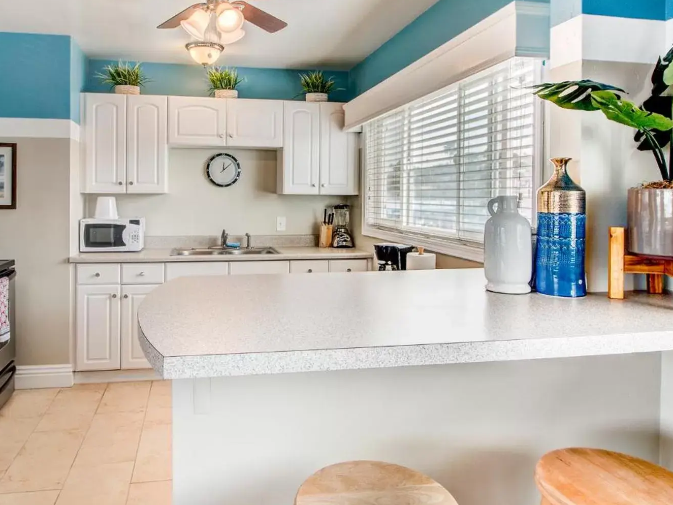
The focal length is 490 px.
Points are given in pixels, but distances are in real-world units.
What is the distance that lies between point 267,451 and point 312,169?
3.00 metres

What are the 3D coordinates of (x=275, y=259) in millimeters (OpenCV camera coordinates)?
(-469, 46, 3614)

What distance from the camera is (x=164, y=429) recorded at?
9.27 ft

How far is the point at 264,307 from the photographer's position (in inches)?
47.7

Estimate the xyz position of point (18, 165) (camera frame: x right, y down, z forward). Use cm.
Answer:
(-224, -61, 312)

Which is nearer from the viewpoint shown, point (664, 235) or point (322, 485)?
point (322, 485)

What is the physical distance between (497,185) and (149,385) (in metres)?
2.72

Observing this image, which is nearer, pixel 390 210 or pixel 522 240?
pixel 522 240

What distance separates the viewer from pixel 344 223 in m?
4.39

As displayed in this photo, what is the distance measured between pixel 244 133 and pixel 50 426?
2441mm

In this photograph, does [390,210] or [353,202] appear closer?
[390,210]

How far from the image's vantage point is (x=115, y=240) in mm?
3536

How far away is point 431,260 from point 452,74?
892mm

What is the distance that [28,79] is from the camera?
122 inches

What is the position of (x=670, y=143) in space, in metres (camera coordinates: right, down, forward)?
(0.87, -0.30, 1.42)

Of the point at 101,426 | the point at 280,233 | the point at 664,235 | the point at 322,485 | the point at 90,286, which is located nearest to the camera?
the point at 322,485

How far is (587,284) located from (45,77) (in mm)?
3462

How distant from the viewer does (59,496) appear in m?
2.14

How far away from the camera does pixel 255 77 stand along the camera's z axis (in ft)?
13.5

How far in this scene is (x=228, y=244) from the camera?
4086mm

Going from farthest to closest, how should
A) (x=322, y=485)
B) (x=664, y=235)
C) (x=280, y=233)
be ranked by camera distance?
(x=280, y=233) > (x=664, y=235) > (x=322, y=485)

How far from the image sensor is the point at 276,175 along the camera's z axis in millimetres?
4227

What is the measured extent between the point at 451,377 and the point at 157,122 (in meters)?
3.05
